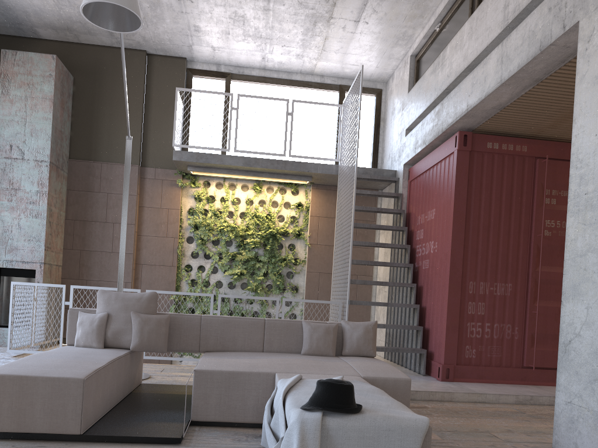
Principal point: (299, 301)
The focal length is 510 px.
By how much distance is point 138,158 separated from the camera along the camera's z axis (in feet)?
28.9

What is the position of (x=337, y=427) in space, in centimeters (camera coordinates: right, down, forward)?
(18, 59, 239)

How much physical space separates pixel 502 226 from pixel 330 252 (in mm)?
3461

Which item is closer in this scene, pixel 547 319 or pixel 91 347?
pixel 91 347

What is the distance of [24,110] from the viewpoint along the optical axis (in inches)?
308

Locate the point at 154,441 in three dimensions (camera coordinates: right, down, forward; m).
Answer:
(-0.95, 0.92, 3.35)

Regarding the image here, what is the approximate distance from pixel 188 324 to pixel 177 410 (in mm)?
1046

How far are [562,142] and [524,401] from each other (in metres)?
3.31

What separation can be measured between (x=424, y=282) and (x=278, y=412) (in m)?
4.85

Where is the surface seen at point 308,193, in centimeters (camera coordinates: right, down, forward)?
(18, -196, 937)

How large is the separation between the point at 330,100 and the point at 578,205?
21.6 ft

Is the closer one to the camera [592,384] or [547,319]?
[592,384]

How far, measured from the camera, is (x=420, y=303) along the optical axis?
7.33 metres

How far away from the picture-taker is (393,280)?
831 centimetres

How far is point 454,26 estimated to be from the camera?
21.8 feet

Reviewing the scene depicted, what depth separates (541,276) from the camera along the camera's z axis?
6.43m

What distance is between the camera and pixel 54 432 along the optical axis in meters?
3.26

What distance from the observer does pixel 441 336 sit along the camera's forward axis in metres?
6.50

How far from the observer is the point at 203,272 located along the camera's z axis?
9.38 metres

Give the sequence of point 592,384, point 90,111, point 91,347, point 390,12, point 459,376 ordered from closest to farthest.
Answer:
1. point 592,384
2. point 91,347
3. point 459,376
4. point 390,12
5. point 90,111

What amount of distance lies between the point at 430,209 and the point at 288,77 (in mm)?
4051

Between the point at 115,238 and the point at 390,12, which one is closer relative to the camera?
the point at 390,12

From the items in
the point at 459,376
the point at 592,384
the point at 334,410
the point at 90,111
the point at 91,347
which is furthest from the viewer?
the point at 90,111
